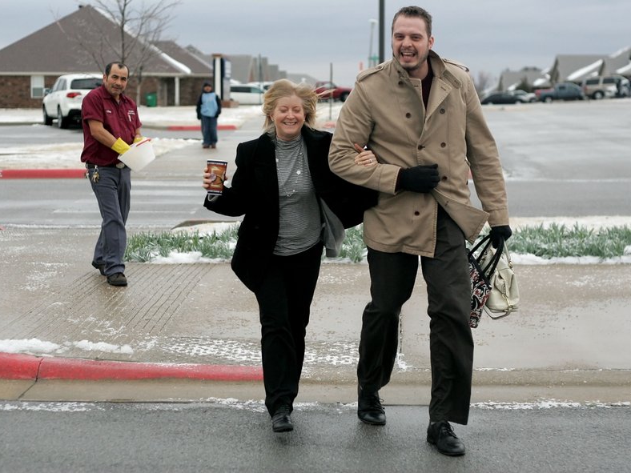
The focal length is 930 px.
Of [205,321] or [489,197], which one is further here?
[205,321]

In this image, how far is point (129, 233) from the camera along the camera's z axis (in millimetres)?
10838

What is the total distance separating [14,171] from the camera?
1801 centimetres

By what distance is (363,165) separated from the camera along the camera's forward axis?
4453mm

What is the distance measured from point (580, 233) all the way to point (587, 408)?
4.42 m

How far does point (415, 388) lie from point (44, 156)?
17167 mm

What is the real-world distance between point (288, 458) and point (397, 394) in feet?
3.84

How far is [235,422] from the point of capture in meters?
4.82

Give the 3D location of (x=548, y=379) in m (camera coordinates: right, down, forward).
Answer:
(1.38, 0.85, 5.52)

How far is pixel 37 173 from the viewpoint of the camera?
18.1m

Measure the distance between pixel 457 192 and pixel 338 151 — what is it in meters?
0.61

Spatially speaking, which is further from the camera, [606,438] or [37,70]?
[37,70]

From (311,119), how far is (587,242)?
4.89 m

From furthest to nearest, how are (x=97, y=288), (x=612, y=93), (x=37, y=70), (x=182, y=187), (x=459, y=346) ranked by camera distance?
(x=612, y=93) → (x=37, y=70) → (x=182, y=187) → (x=97, y=288) → (x=459, y=346)

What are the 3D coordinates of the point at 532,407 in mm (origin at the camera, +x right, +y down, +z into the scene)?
(1179, 932, 5069)

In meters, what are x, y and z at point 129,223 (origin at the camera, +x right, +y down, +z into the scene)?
(-2.41, -0.17, 12.06)

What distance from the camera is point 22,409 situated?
197 inches

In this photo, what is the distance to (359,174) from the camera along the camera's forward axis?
14.6 feet

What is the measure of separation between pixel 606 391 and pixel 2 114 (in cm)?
4360

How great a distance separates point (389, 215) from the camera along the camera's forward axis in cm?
454

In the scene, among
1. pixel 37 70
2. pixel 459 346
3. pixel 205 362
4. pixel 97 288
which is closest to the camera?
pixel 459 346

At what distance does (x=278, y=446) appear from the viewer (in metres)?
4.48

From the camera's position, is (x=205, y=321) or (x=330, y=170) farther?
(x=205, y=321)
